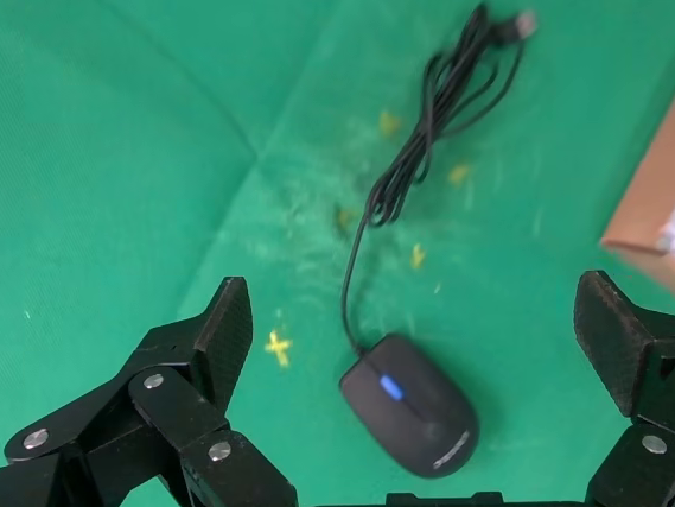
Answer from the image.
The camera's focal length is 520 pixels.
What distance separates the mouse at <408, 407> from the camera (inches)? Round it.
12 in.

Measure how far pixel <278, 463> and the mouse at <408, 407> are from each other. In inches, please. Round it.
My estimate is 3 in.

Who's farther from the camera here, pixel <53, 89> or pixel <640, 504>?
Pixel <53, 89> sits farther back.

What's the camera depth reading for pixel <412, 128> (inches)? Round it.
The camera is 12 in from pixel <412, 128>.

